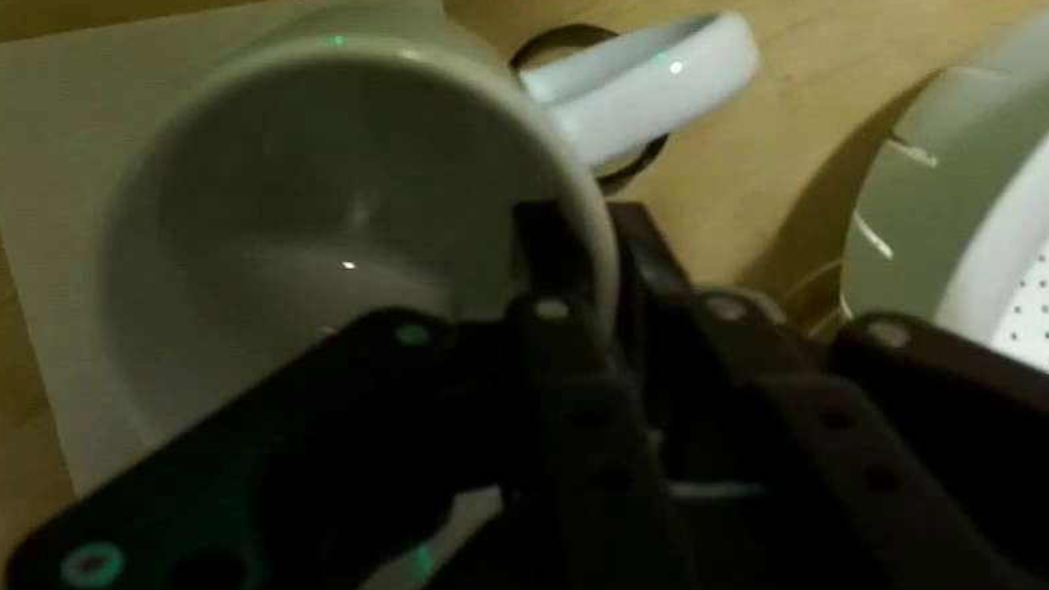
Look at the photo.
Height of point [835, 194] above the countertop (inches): 0
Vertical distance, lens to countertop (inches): 14
